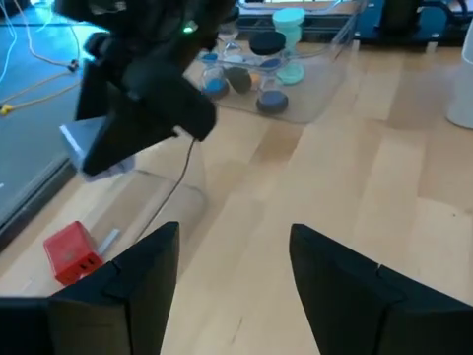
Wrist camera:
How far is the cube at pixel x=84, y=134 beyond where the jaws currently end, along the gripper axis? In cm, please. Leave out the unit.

17.6

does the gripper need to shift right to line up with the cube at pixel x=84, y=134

no

